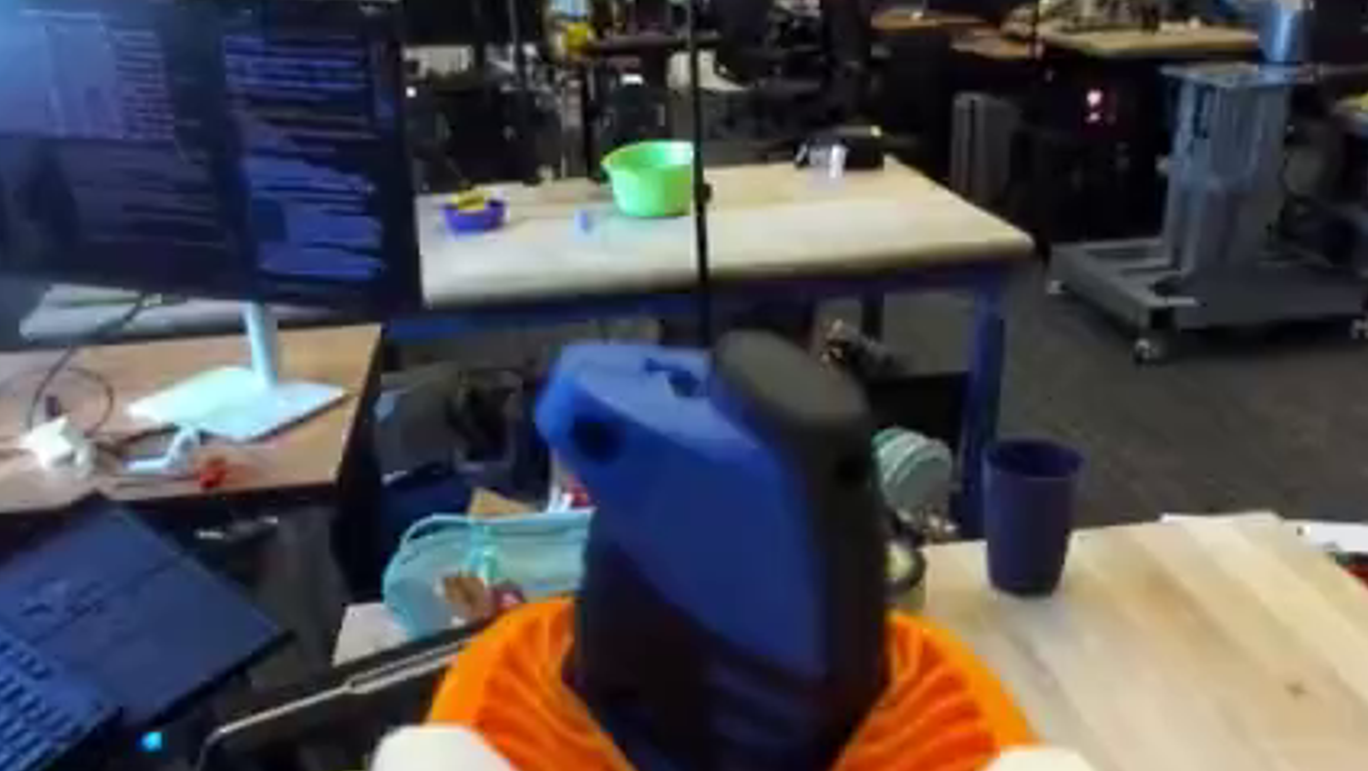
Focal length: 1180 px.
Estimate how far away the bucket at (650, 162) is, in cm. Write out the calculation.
Actual span ≈ 18.2 cm
Edge pixels: (609, 184), (693, 175)
Span in the image = √((693 − 609)² + (184 − 175)²) = 84 px
Depth = focal length × actual span ÷ span in the image = 1180 × 18.2 ÷ 84 = 255.7 cm
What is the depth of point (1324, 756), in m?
0.739
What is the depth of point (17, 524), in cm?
140.2
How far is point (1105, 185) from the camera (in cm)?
492.1
